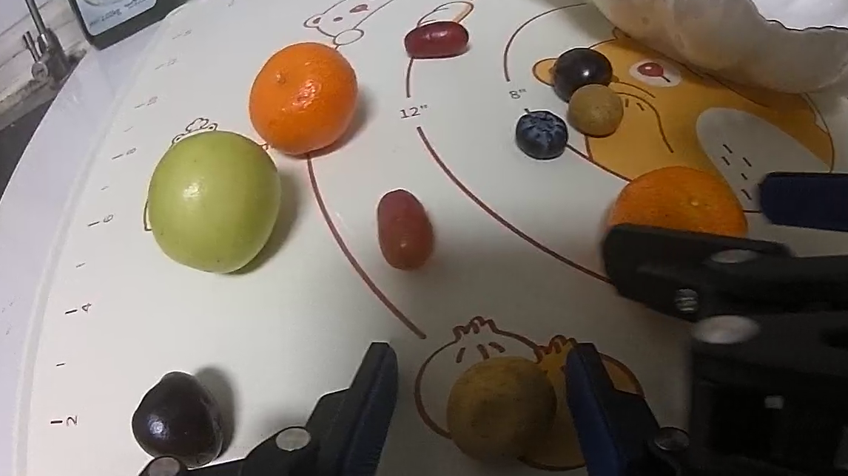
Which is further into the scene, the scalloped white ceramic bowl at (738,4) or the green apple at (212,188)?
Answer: the scalloped white ceramic bowl
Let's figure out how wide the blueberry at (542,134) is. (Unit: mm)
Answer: 21 mm
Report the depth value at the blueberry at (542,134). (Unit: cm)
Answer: 17.4 cm
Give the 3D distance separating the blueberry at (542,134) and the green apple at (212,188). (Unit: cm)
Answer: 12.0 cm
